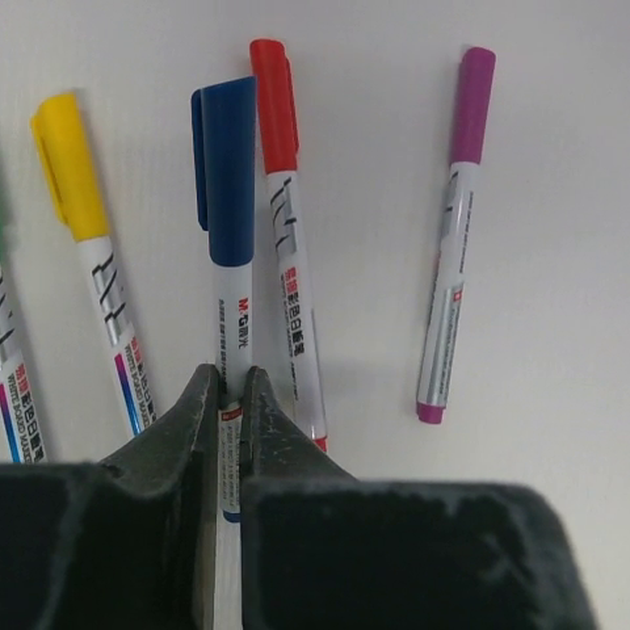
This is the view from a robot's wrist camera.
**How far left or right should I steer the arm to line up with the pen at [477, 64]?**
Right by 79 millimetres

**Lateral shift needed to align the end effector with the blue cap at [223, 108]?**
Left by 8 millimetres

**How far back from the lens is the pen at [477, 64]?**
190 millimetres

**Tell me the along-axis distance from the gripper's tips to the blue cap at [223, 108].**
17 millimetres

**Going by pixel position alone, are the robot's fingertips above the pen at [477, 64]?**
No

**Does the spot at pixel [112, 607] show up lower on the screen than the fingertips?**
Yes

